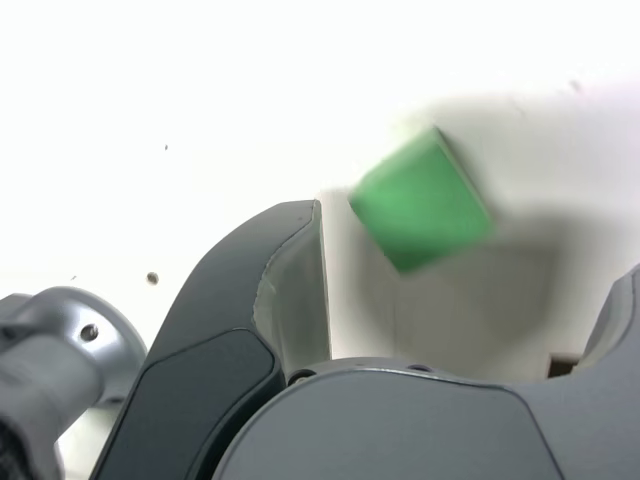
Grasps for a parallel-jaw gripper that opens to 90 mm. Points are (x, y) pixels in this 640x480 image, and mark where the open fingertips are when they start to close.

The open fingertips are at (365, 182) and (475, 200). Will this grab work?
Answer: No

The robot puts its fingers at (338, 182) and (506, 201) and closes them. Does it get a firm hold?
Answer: Yes

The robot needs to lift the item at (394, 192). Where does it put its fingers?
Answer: [[361, 227], [490, 151]]

